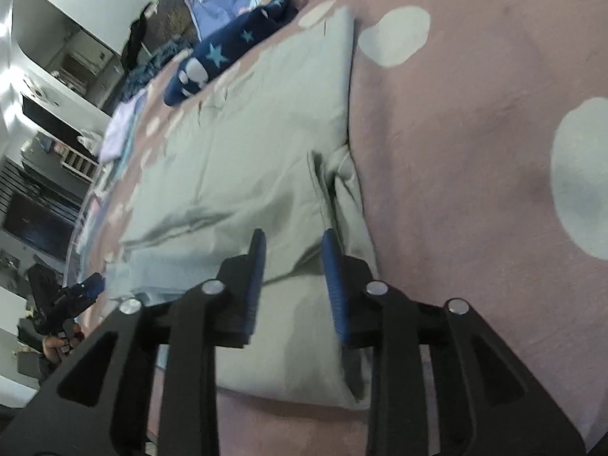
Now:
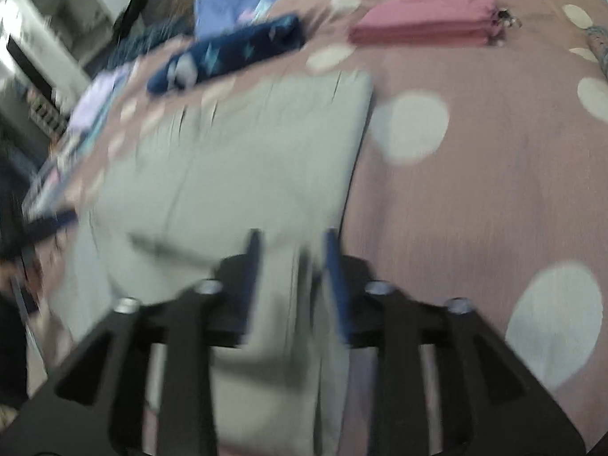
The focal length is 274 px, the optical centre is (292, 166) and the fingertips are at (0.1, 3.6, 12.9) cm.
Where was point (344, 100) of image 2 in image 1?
[333, 35]
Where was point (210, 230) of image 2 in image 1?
[233, 185]
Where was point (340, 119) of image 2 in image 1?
[332, 50]
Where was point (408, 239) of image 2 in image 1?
[413, 121]
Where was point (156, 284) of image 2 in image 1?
[190, 252]
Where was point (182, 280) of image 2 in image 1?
[213, 240]
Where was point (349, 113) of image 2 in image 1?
[338, 43]
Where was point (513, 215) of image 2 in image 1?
[513, 72]
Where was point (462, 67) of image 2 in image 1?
out of view
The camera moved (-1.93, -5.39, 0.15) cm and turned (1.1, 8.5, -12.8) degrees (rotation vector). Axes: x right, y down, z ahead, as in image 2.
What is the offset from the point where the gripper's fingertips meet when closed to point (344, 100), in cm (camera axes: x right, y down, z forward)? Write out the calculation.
In image 1: (333, 35)
Lens distortion: too large to triangulate
Depth by eye ≈ 24.9 cm
Right of the camera ≈ 4.9 cm
Down from the camera ≈ -6.2 cm
From the fingertips = (right, down, depth) − fingertips = (4.9, -6.2, 24.9) − (0.1, 3.6, 12.9) = (4.8, -9.8, 12.0) cm
Between the fingers? no
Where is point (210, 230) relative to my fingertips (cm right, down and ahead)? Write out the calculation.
In image 1: (233, 185)
Lens distortion: small
With the camera's turn undone = (233, 185) rotated by (-1.1, -8.5, 12.8) degrees = (185, 172)
Shift in y = 172 − 230 = -58 px
Pixels from centre = 172 − 166 = 6 px
Depth = (focal length × move down − pixels from centre × move ahead) ÷ shift = (274 × (-5.39) − 6 × 0.15) ÷ (-58) = (-1476.86 − 0.9) ÷ (-58) = -1477.76 ÷ (-58) = 25.5 cm
Right of the camera ≈ -8.1 cm
Down from the camera ≈ 6.3 cm
From the fingertips = (right, down, depth) − fingertips = (-8.1, 6.3, 25.5) − (0.1, 3.6, 12.9) = (-8.2, 2.7, 12.6) cm
Between the fingers? no
